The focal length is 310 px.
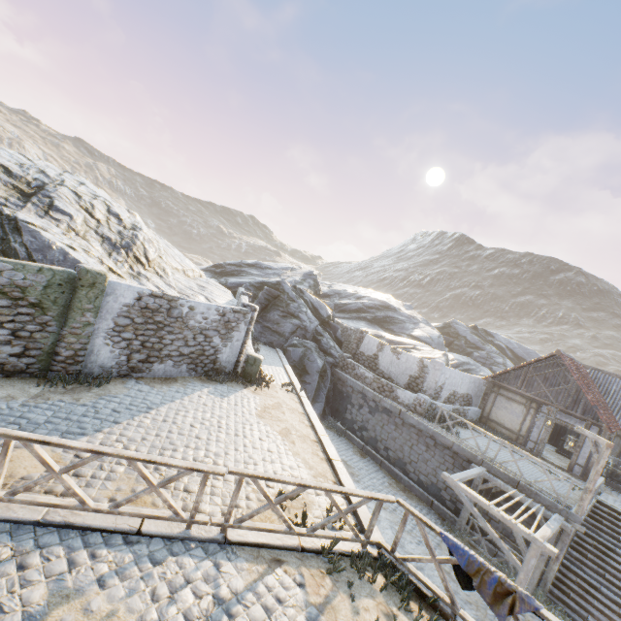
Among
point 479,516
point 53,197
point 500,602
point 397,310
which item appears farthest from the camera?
point 397,310

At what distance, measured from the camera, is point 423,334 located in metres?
32.5

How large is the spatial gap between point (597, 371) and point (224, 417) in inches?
996

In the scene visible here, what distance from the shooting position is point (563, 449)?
64.7ft

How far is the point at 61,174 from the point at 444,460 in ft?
86.3

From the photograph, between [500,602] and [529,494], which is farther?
[529,494]

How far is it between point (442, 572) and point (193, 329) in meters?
9.78

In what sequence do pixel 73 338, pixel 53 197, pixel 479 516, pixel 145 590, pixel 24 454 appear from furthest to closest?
1. pixel 53 197
2. pixel 479 516
3. pixel 73 338
4. pixel 24 454
5. pixel 145 590

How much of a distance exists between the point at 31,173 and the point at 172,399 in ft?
47.7

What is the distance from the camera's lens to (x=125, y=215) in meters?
19.0

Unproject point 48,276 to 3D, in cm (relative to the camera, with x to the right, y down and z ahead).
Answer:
(-674, -88, 797)

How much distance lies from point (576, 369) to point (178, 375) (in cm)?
2147

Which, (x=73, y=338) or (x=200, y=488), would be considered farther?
(x=73, y=338)

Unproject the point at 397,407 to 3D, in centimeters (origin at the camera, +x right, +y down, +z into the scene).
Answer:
(496, 551, 1772)

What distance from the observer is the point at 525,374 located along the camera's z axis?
18.5 metres

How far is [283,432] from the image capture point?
399 inches

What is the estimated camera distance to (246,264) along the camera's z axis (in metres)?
32.2

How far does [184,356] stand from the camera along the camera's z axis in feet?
37.8

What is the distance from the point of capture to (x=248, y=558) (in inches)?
209

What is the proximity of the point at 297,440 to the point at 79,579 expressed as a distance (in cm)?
639

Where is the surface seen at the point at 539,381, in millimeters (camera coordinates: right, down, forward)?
(13211, 4106, 17875)

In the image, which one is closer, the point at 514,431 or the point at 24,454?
the point at 24,454

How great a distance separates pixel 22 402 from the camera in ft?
23.8
